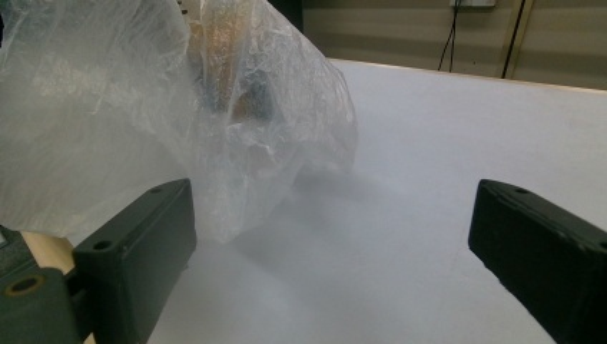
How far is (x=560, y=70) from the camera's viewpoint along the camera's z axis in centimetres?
126.8

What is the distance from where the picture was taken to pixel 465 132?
344 mm

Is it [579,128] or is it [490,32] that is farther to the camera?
[490,32]

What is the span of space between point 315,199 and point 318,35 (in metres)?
1.74

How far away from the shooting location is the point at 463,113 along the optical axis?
0.38m

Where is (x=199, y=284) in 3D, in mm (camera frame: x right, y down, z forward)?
(-72, 79, 217)

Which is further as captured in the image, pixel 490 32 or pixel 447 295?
pixel 490 32

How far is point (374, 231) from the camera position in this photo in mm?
245

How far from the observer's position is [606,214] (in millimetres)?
233

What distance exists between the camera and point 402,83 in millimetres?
471

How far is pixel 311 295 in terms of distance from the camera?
0.662ft

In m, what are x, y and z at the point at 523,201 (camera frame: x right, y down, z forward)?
(0.056, 0.008, 0.078)

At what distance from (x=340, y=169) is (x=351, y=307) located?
0.487 ft

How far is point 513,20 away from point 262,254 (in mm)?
1526

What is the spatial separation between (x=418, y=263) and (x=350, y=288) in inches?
2.06

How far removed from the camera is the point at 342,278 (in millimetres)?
211

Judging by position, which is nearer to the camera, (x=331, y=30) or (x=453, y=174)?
(x=453, y=174)

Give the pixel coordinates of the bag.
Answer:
[178, 108]
